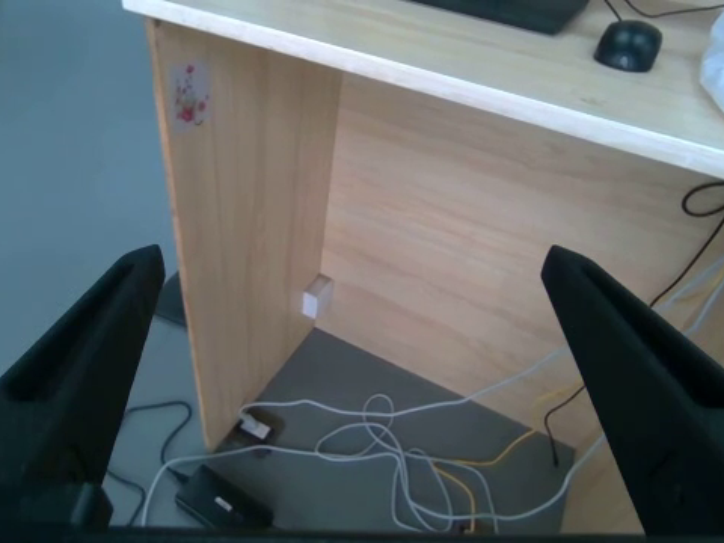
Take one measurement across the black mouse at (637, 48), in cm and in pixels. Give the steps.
True span: about 5.0 cm
Edge pixels: (603, 35), (656, 56)
Span in the image = sqrt((656 - 603)^2 + (56 - 35)^2) = 57 px
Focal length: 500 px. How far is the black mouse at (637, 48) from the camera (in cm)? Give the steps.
Distance from the camera = focal length * true span / span in the image = 500 * 5.0 / 57 = 43.9 cm
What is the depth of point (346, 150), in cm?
99.4
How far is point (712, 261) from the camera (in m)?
0.795
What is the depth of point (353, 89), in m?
0.912
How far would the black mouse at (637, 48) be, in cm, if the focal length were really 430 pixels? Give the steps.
Distance from the camera = focal length * true span / span in the image = 430 * 5.0 / 57 = 37.7 cm
